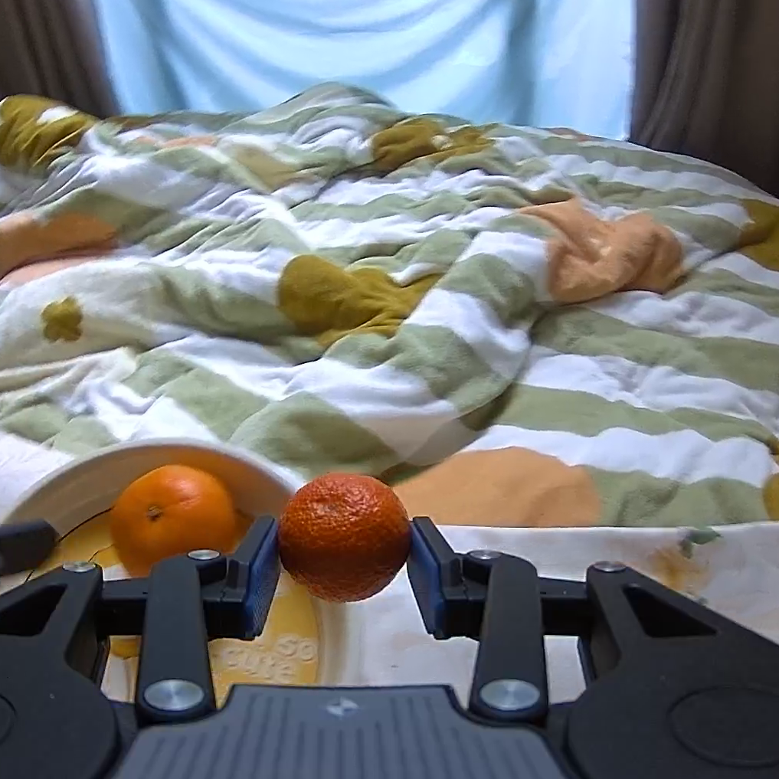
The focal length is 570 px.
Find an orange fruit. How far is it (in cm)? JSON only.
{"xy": [346, 523], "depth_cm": 12.9}
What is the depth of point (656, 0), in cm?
77.2
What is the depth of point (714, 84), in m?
0.815
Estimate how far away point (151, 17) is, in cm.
118.9
